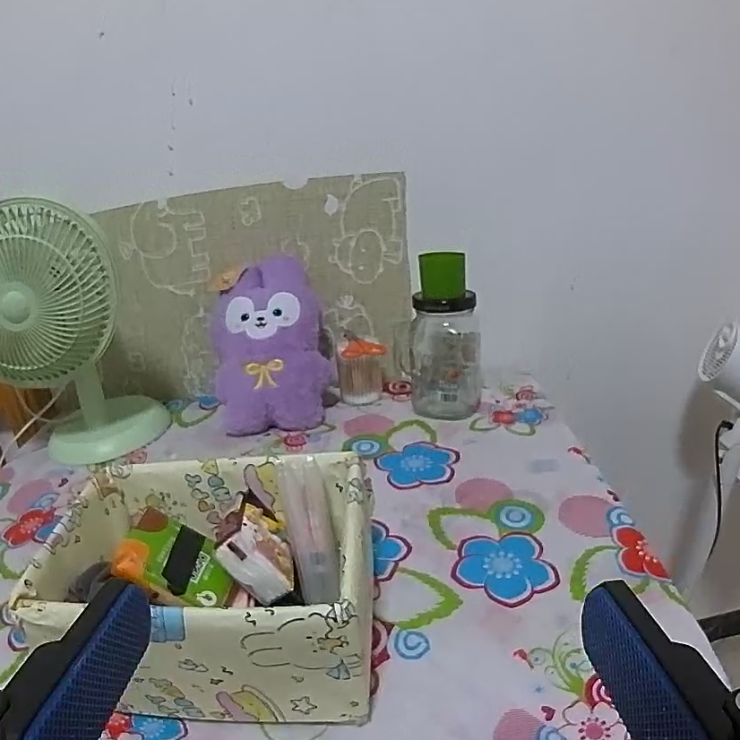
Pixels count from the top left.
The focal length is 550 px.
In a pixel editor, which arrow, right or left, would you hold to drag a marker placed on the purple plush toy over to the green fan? left
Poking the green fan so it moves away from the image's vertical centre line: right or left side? right
